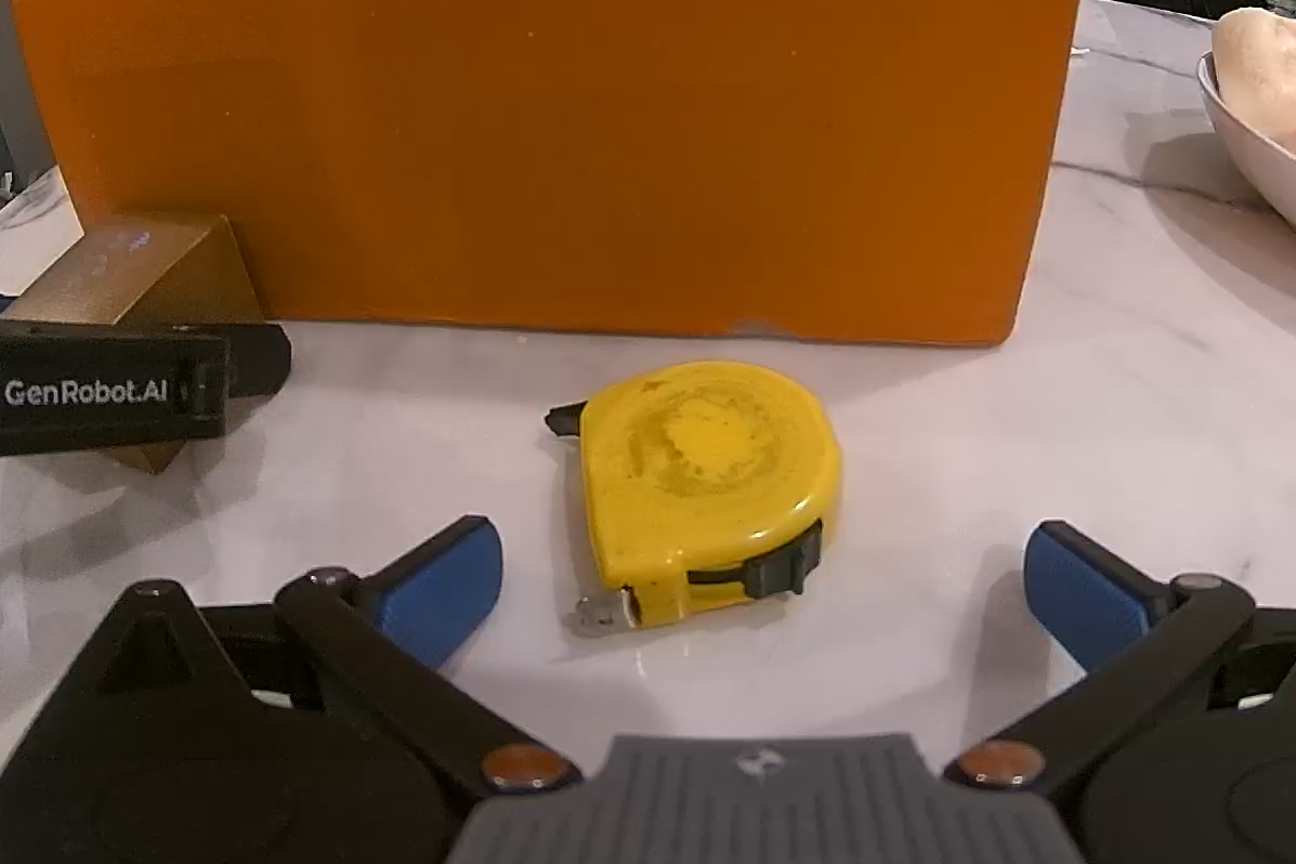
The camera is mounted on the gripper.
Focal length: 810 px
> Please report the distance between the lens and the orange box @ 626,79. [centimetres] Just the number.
16
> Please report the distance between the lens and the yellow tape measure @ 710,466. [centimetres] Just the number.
15
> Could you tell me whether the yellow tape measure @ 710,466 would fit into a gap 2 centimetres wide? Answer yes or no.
no
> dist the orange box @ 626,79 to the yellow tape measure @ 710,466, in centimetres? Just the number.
8
